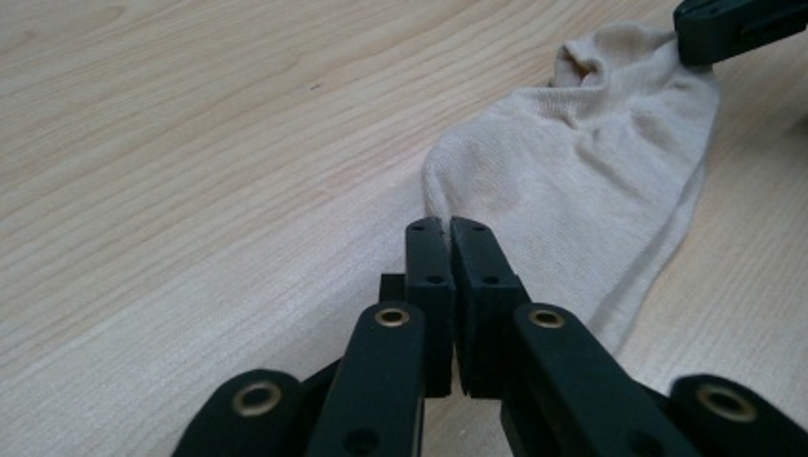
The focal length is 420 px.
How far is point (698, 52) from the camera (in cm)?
17.5
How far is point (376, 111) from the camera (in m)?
0.197
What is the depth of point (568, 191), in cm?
16.3
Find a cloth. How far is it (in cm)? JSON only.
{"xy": [570, 168], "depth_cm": 17.1}
